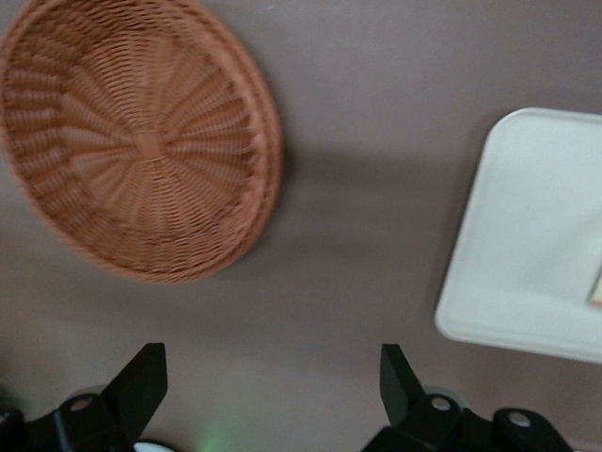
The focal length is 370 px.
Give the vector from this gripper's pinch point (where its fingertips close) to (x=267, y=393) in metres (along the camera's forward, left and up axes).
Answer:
(0.358, 0.040, -0.180)

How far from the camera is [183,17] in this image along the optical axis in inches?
12.25

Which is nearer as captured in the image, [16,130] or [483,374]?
[16,130]

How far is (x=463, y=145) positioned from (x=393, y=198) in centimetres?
8.6

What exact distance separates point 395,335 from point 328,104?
11.44 inches

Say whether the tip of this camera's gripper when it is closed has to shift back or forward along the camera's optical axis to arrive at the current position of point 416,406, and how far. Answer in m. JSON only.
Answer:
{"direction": "back", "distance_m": 0.060}

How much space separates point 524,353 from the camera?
44.8 centimetres

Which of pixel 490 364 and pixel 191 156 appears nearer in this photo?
pixel 191 156

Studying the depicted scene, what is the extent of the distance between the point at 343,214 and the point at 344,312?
12.9 cm

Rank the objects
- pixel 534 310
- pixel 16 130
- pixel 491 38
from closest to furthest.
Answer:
pixel 491 38 < pixel 16 130 < pixel 534 310

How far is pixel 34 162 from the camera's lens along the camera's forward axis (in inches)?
15.27

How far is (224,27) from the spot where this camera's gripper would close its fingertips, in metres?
0.268

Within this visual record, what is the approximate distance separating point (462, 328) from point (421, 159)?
215 millimetres

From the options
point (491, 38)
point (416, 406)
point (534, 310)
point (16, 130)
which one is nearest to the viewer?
point (416, 406)

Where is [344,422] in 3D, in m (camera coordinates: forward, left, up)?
(0.525, -0.059, -0.276)

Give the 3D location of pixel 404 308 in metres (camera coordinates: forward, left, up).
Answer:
(0.444, -0.123, -0.094)

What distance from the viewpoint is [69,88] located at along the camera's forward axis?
0.380 m

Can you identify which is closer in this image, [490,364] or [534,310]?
[534,310]

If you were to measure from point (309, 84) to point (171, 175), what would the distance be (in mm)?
179

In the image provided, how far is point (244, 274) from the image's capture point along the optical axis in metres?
0.452

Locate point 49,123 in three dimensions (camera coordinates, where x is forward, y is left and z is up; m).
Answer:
(0.388, 0.272, 0.114)

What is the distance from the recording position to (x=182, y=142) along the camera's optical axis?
1.267 ft

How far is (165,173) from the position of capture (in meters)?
0.402

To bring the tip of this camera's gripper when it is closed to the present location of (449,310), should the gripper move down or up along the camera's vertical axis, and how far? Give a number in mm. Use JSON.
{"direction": "down", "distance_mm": 43}

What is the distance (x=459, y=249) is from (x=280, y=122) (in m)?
0.238

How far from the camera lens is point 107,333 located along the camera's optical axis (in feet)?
1.696

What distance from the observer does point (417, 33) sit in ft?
1.098
